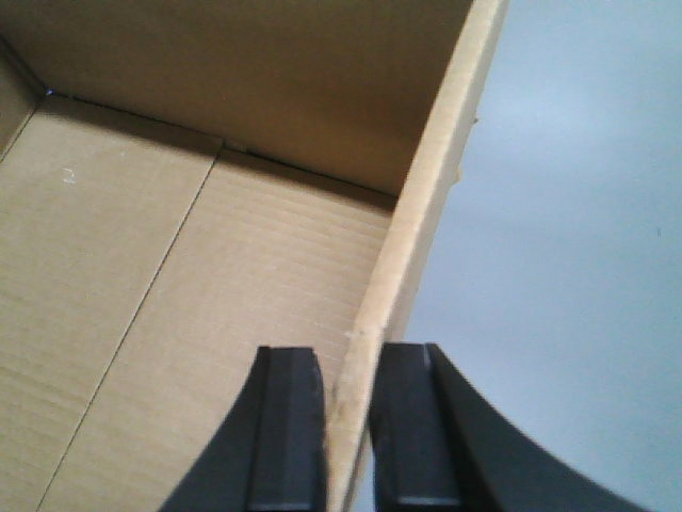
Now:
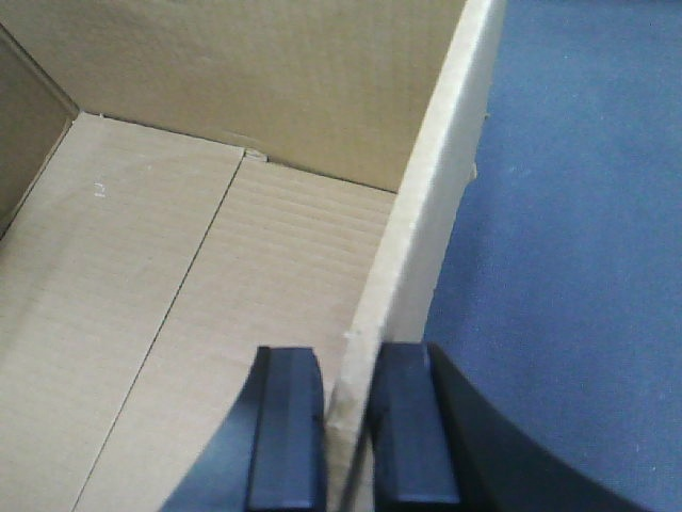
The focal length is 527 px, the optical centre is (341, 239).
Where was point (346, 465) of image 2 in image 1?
moved
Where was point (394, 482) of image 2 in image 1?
on the gripper
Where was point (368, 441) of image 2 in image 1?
moved
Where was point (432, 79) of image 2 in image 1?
[427, 80]
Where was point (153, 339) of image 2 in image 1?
[123, 337]
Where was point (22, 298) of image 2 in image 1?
out of view
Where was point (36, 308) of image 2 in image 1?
out of view
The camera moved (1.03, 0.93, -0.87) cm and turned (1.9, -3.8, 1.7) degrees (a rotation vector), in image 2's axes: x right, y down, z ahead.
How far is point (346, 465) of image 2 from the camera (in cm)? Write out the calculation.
In image 1: it moved, so can't triangulate
Depth by eye ≈ 9.5 cm
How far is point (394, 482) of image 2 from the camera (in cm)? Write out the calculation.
In image 1: it moves with the camera, so can't triangulate
Depth by eye ≈ 7.5 cm
